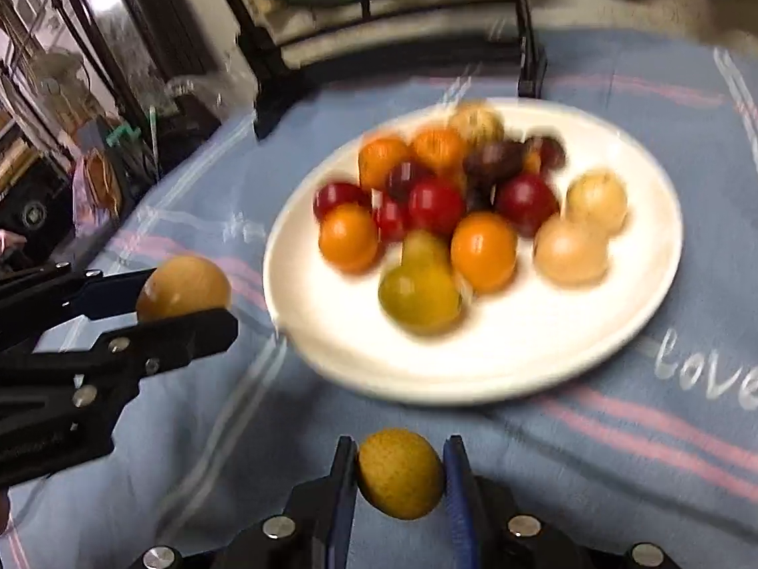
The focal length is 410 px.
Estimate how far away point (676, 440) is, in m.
0.15
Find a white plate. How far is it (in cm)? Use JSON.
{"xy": [521, 341], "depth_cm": 19.8}
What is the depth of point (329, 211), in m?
0.26
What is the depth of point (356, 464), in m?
0.12
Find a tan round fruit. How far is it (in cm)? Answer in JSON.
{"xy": [402, 480], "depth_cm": 11.5}
